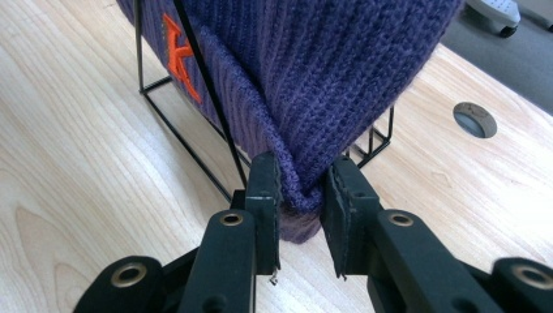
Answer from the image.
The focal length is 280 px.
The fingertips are 124 millimeters off the work surface.
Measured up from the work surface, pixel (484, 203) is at 0 millimeters.
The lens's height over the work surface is 223 millimeters.
